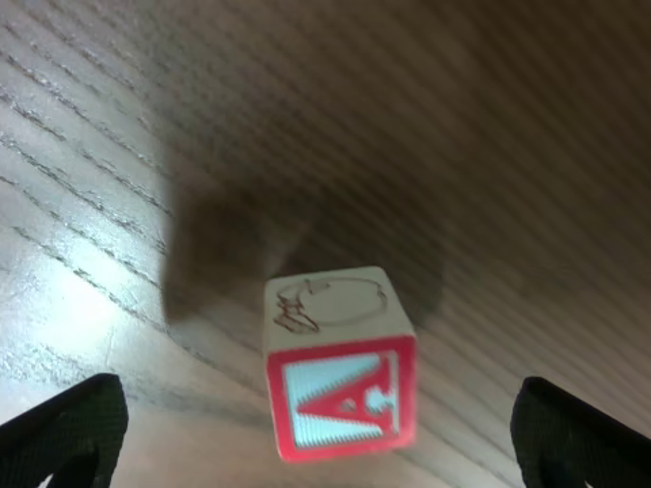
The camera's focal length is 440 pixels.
Measured from the camera, the point at (617, 359) is 13.4 centimeters away.
Relative to the camera, the point at (625, 431) sits at a depth of 7.0 centimeters.
Seen from the camera, the point at (349, 53) lies at a depth of 9.3 centimeters.
